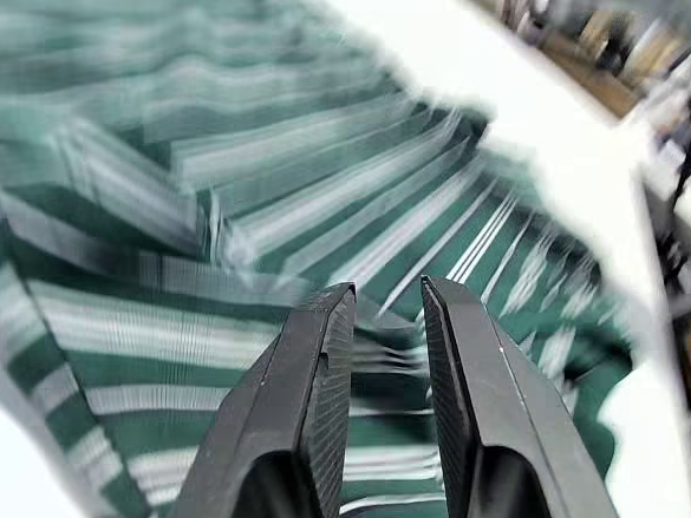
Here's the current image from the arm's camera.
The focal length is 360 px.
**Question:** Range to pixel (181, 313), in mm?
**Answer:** I'd say 137 millimeters.

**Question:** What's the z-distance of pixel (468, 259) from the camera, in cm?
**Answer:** 24.7 centimeters from the camera.

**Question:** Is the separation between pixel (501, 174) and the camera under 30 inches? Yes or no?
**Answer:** yes

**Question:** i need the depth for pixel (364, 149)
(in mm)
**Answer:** Pixel (364, 149) sits about 274 millimeters away.

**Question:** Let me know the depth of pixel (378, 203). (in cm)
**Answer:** Close to 24.2 centimeters.

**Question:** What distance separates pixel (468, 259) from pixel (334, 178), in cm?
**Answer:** Straight line: 10.7 centimeters.

